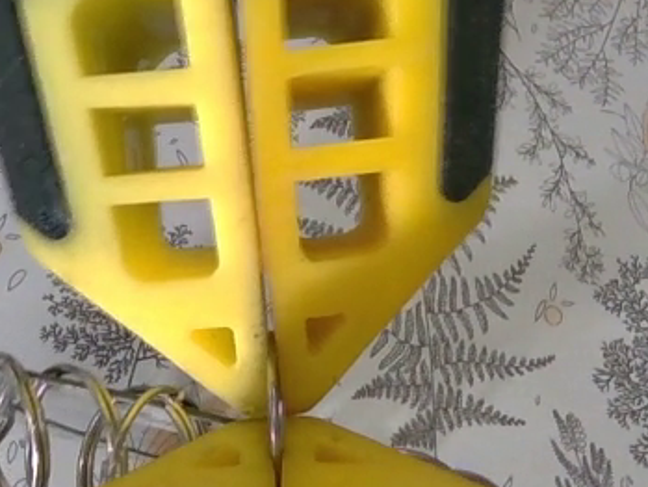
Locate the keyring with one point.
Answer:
(273, 411)

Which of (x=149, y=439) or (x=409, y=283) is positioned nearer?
(x=409, y=283)

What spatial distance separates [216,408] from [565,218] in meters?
0.160

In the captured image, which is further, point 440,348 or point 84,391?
point 440,348

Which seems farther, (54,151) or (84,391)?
(84,391)

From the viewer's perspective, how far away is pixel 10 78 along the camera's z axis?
6.8 centimetres

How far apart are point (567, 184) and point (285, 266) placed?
250 mm

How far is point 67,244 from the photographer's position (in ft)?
0.252

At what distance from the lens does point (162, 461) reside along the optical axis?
0.262 feet

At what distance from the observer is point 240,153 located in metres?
0.074

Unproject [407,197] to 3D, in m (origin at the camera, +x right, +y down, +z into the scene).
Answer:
(0.009, -0.005, 0.079)

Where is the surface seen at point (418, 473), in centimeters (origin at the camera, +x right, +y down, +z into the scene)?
(1.0, 2.3, 7.8)

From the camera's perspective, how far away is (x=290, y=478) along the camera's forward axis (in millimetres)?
76

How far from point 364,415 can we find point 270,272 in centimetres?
17.6

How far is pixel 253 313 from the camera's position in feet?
0.274

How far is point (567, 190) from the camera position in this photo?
0.306 meters

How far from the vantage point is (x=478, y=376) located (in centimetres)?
26.4

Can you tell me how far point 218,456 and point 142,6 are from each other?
0.050 meters
